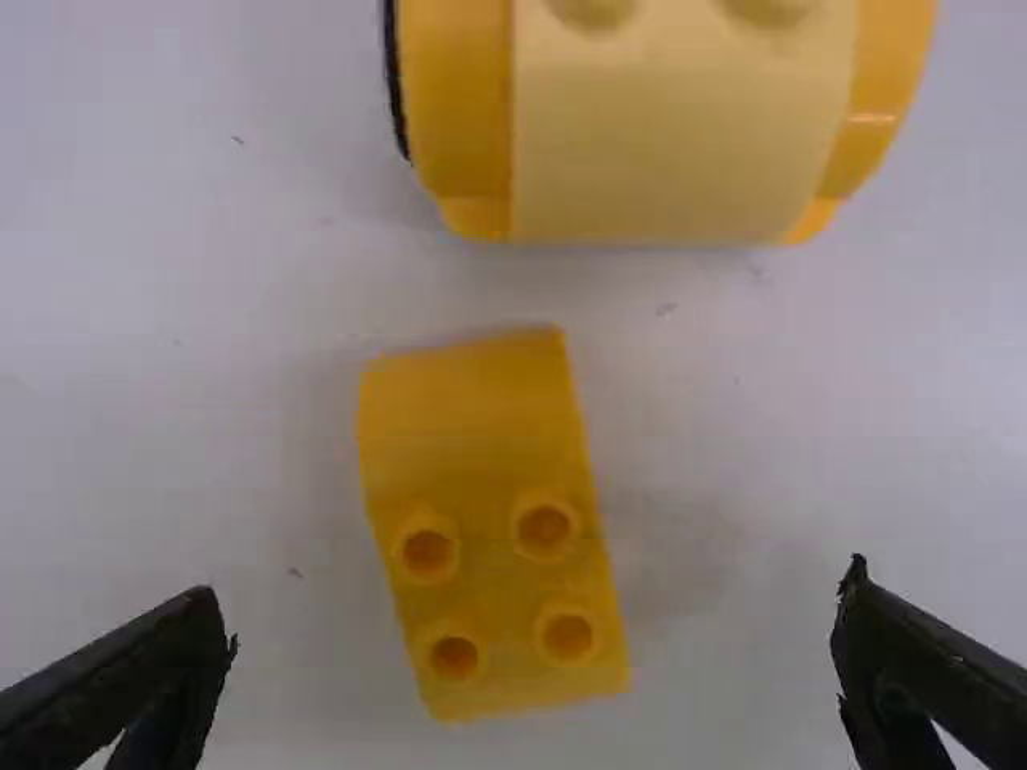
the loose yellow block real width	3.1 cm
the loose yellow block max extent	5.7 cm
